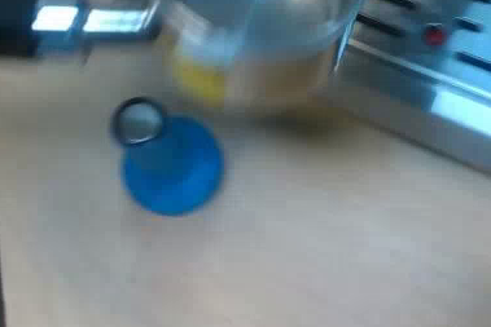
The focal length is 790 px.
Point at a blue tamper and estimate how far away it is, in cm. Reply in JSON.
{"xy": [170, 167], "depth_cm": 36.1}
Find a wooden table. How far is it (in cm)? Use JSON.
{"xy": [369, 253], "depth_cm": 37.2}
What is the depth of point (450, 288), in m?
0.362
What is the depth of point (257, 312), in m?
0.367
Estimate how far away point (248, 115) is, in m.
0.409
